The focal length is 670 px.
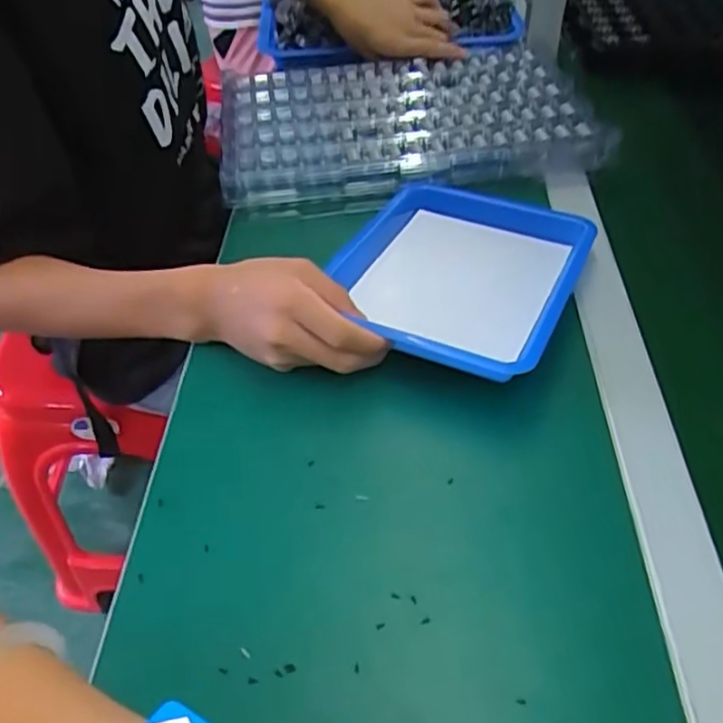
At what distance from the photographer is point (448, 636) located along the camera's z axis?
14.12 inches

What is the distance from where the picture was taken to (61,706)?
0.25m

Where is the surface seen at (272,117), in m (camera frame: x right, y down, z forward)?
(-0.092, -0.252, 0.695)

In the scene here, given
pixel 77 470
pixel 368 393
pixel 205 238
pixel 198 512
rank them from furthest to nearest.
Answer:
1. pixel 77 470
2. pixel 205 238
3. pixel 368 393
4. pixel 198 512

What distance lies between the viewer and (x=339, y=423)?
1.481ft

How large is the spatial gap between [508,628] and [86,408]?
1.916 feet

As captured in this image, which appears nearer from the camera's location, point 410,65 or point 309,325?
point 309,325

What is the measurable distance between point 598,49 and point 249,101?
0.43 meters

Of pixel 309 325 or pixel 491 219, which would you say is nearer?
pixel 309 325

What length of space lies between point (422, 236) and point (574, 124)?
0.659 ft

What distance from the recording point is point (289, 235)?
0.64m

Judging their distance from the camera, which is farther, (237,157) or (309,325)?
(237,157)

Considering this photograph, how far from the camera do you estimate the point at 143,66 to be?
53.1 cm

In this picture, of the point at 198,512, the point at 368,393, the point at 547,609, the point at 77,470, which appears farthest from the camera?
the point at 77,470

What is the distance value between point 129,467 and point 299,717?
3.406 feet

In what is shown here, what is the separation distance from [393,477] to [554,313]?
0.525 ft

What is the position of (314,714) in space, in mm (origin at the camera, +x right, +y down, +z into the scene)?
(-23, 176, 336)

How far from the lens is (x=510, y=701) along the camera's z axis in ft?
1.10

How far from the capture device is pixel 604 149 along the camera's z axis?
2.070 feet

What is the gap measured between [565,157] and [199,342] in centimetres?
38.4

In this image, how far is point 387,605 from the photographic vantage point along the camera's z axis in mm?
370

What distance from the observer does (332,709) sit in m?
0.34

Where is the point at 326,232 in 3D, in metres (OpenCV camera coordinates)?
(-0.033, -0.123, 0.642)
